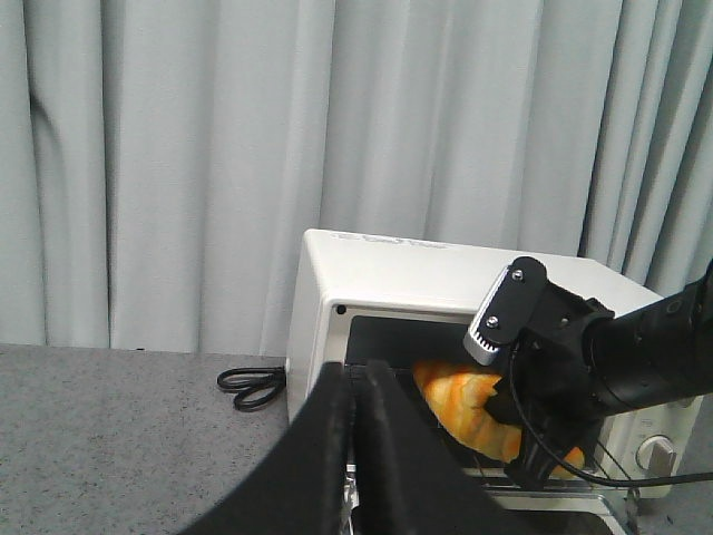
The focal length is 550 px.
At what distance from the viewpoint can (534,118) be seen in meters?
0.73

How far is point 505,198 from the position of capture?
0.73 metres

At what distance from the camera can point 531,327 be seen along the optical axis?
1.151 ft

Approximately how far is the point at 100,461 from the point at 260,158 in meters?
0.36

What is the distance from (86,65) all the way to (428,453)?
0.64 metres

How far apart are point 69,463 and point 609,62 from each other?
75.8 cm

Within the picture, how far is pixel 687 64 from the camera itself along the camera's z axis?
28.47 inches

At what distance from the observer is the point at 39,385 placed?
23.23 inches

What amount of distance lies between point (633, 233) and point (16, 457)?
0.79 m

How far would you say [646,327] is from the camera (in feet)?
1.02

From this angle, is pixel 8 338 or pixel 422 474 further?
pixel 8 338

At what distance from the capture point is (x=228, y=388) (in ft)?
2.06

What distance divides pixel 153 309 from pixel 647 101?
694 millimetres

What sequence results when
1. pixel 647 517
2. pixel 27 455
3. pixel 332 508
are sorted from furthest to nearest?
pixel 647 517
pixel 27 455
pixel 332 508

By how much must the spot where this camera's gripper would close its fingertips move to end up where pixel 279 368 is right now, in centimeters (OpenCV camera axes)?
(-9.4, 11.5, 54.6)

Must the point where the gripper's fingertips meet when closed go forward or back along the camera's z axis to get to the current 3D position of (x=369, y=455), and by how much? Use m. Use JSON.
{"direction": "back", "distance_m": 0.032}

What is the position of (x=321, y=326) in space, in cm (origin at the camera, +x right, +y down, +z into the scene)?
(-2.7, 6.2, 42.1)

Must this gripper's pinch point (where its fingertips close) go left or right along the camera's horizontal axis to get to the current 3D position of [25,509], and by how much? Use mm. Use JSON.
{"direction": "left", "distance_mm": 258}

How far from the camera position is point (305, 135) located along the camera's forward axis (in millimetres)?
656

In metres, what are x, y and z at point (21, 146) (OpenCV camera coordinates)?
(-0.369, -0.109, 0.611)

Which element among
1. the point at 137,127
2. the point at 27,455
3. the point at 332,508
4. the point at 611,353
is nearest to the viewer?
the point at 332,508

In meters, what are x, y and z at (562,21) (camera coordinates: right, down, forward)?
(0.259, -0.283, 0.702)

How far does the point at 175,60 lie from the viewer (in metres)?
0.61

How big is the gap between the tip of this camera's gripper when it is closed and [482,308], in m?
0.26

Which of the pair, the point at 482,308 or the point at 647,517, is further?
the point at 647,517

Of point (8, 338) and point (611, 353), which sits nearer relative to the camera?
point (611, 353)

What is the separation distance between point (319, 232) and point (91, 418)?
0.29 meters
